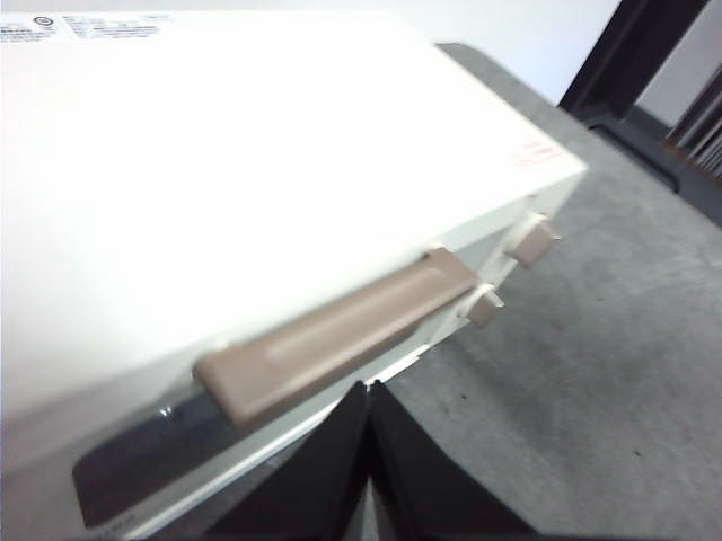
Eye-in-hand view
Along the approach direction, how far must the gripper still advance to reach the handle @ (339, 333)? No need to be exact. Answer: around 7 cm
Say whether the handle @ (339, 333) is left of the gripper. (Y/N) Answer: Y
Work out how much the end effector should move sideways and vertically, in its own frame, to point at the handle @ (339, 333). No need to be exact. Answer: 1 cm left, 2 cm down
